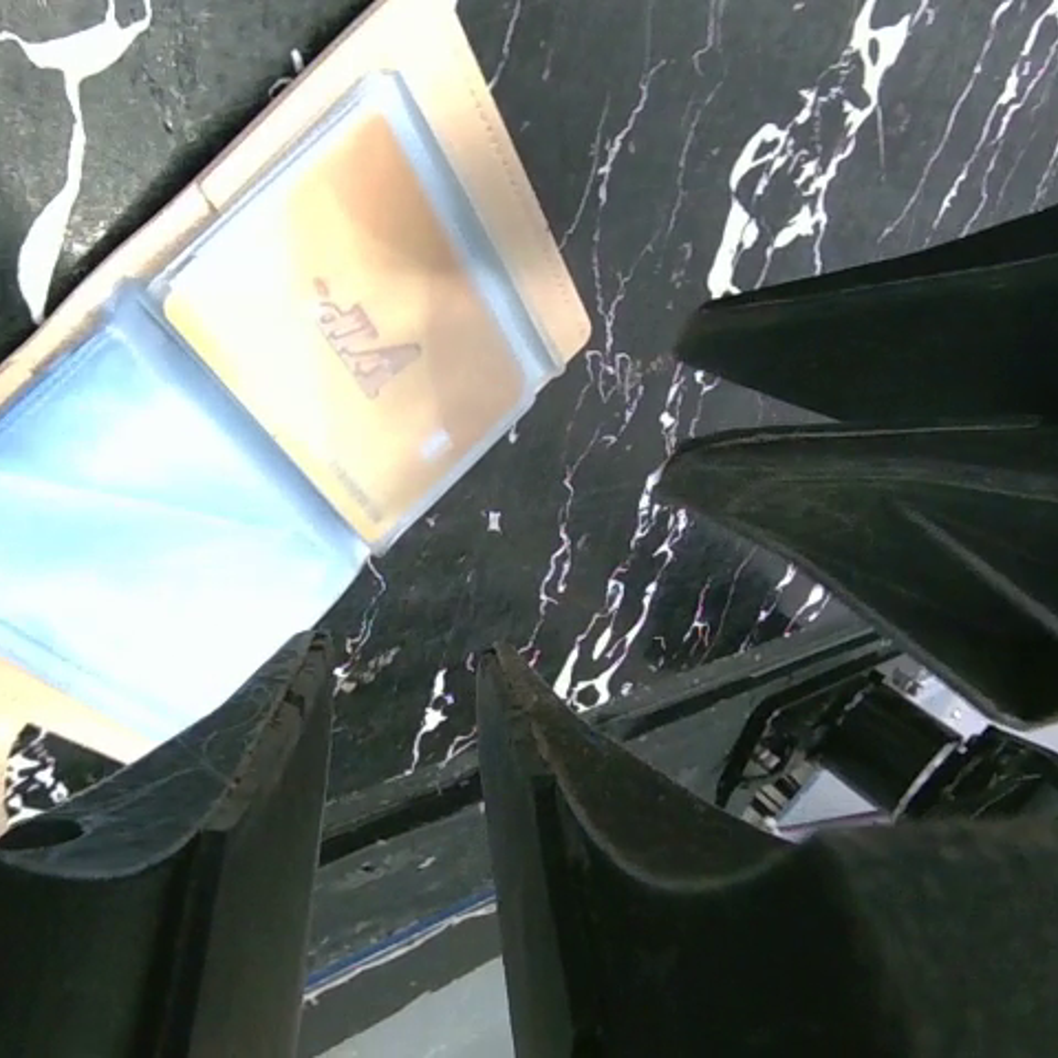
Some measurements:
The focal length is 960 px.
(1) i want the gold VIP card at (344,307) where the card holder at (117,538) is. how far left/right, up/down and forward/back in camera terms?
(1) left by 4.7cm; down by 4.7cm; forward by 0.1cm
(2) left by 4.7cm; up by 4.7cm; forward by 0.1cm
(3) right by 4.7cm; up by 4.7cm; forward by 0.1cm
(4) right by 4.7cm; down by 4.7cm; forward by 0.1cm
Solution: 1
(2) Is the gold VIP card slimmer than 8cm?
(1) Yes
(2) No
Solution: 1
